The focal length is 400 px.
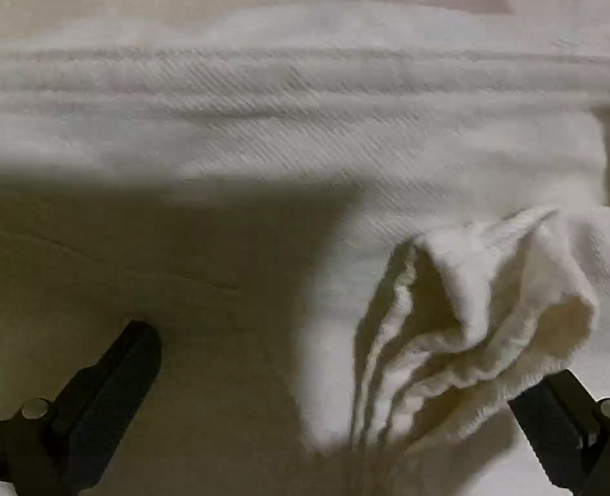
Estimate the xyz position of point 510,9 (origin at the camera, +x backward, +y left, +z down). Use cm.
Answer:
(-8.4, -5.7, -6.5)

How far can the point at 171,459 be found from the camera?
0.10 m

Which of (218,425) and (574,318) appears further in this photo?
(218,425)

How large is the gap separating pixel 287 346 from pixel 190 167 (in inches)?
1.88

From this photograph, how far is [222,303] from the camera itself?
0.304 ft

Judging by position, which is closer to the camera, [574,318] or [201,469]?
[574,318]

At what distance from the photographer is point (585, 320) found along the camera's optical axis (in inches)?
2.92

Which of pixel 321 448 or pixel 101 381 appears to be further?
pixel 321 448

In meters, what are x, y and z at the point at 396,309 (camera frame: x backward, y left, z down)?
(-0.090, -0.021, 0.015)

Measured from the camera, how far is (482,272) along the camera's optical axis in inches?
3.38

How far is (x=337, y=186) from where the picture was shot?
8.1 centimetres

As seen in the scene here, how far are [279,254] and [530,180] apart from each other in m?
0.07

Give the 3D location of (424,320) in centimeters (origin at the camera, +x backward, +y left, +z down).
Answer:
(-9.1, -2.9, 1.8)

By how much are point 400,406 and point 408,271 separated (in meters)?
0.04

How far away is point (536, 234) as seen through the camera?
8.6cm

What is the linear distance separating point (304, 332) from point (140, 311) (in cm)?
4.2

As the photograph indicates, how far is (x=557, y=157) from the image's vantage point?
88mm

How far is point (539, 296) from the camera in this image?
0.265ft

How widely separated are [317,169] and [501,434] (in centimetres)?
9.1

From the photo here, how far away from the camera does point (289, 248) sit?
0.287 feet
